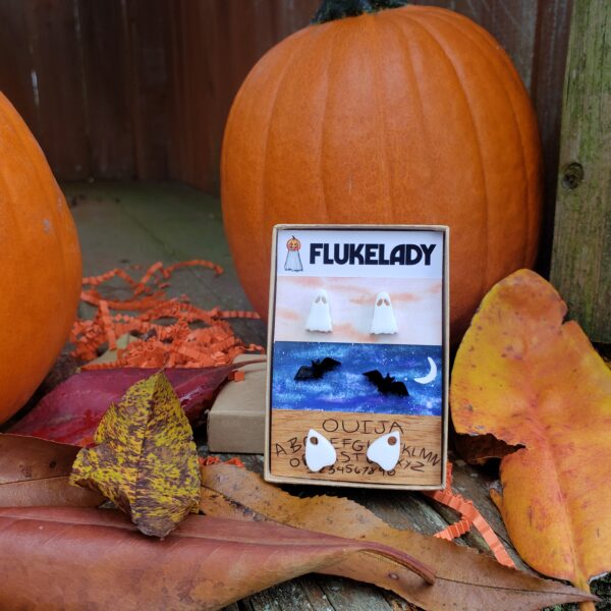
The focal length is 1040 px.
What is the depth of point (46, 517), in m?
0.347
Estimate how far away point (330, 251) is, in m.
0.397
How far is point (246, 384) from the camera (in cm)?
45.1
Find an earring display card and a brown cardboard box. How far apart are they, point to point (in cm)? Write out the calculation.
Earring display card: at (358, 355), depth ≈ 39.4 cm
Brown cardboard box: at (239, 412), depth ≈ 42.4 cm
Gap across the image ≈ 5.3 cm
Depth gap = 42.4 - 39.4 = 3.0 cm
Total distance = √(gap across the image² + depth gap²) = √(5.3² + 3.0²) = 6.1 cm
